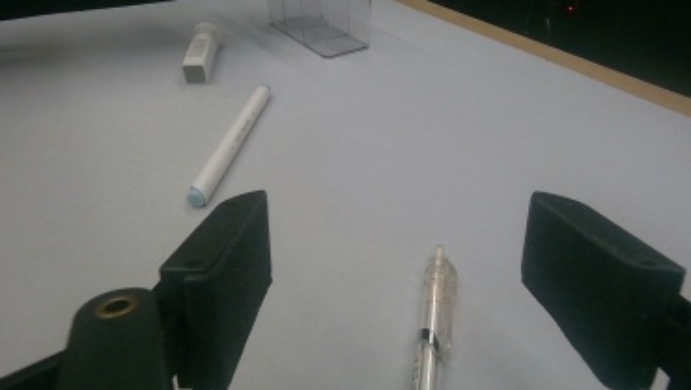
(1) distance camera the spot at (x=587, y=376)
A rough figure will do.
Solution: It's roughly 173 mm from the lens.
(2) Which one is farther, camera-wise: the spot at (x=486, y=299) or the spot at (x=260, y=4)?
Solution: The spot at (x=260, y=4), I'd say.
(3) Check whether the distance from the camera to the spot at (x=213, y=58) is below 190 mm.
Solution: nope
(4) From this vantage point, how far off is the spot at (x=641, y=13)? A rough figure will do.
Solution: The camera is 1524 mm from the spot at (x=641, y=13).
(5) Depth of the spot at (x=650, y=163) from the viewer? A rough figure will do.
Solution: Approximately 295 mm.
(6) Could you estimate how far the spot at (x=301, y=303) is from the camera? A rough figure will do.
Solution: Around 197 mm.
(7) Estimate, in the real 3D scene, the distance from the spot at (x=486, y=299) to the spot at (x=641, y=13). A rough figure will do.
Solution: My estimate is 1861 mm.
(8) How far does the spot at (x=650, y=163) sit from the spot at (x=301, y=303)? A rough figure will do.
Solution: It's about 278 mm.
